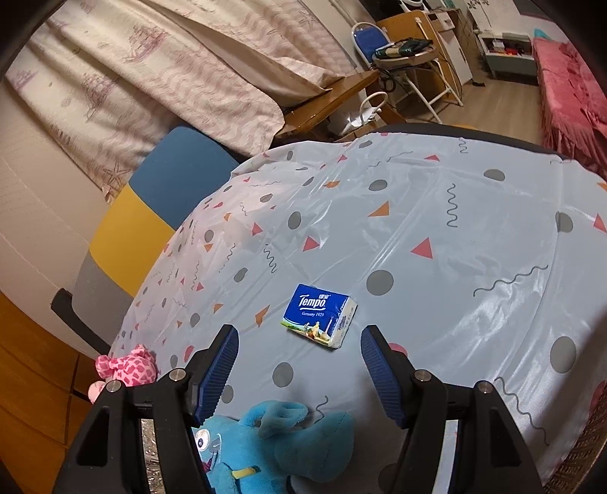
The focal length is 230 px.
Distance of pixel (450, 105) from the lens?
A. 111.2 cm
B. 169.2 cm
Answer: A
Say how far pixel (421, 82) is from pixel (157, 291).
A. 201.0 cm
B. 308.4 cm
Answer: A
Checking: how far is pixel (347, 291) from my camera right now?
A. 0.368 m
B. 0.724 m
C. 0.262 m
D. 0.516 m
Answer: C
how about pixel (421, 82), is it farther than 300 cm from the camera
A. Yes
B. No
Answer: B
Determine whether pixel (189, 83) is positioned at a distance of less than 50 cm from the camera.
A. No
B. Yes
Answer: A
